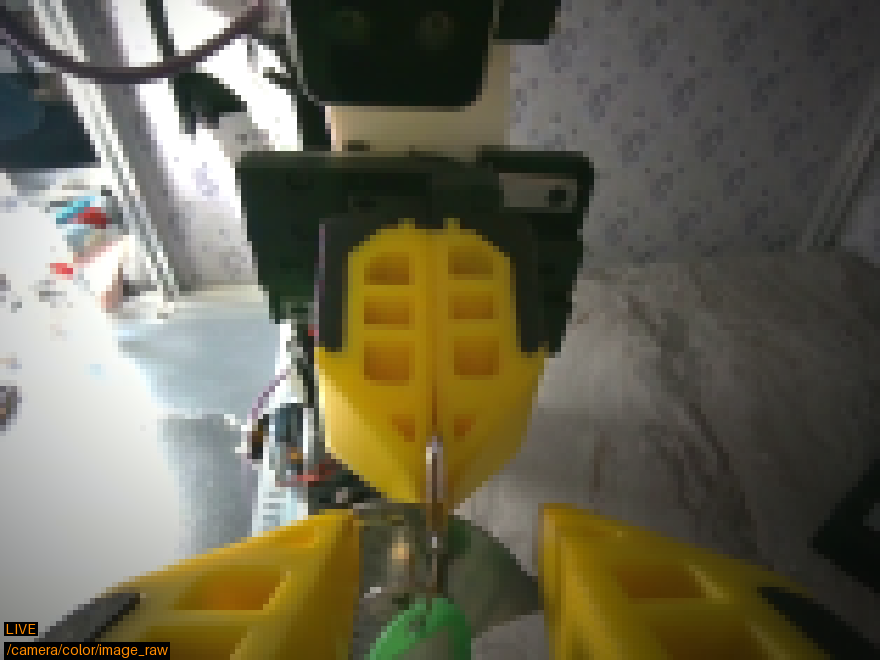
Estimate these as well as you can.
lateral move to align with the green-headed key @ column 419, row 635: 0.5 cm to the left.
